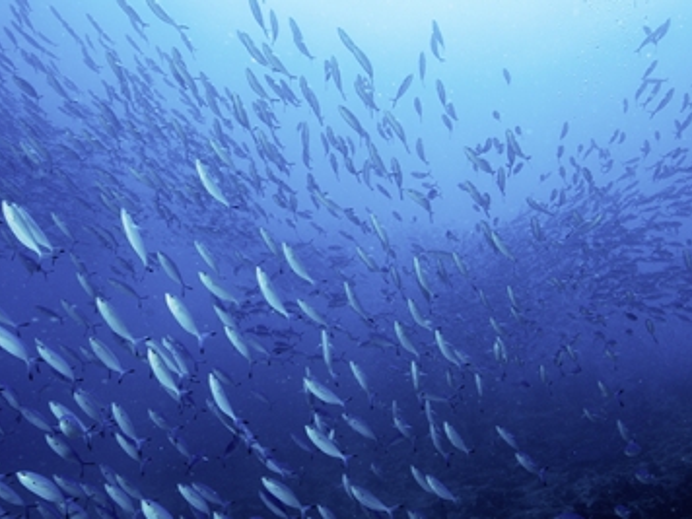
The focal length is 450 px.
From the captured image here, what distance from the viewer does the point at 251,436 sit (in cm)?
602

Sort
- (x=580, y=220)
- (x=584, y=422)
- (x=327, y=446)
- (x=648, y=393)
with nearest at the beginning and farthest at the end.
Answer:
(x=327, y=446), (x=580, y=220), (x=584, y=422), (x=648, y=393)

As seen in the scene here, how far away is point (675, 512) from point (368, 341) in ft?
16.9

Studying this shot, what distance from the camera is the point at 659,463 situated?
29.9ft

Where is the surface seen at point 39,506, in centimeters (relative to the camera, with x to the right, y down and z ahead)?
(-399, 320, 558)

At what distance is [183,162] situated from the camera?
48.3ft

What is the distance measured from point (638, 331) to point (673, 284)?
64.8 feet

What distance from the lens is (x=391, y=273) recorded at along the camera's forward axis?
800 cm

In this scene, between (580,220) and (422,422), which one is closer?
(580,220)

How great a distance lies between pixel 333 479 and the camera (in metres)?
11.7

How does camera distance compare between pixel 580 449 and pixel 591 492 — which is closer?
pixel 591 492

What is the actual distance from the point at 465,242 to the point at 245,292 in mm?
16530

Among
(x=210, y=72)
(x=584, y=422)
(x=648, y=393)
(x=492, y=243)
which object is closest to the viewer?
(x=492, y=243)

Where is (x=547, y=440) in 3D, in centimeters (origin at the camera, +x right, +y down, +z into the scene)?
(533, 485, 1249)

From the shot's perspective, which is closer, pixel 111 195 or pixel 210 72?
pixel 111 195

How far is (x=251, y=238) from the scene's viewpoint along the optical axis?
16.5 metres

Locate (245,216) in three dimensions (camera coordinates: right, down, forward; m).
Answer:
(-4.84, -2.04, 21.14)

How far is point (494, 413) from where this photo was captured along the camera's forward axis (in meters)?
15.1

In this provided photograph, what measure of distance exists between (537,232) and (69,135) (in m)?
14.0

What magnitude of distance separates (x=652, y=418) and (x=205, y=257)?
13232 millimetres

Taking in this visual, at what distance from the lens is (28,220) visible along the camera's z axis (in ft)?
13.2

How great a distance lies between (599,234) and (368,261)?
30.2 feet

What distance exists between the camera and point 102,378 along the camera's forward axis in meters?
27.4
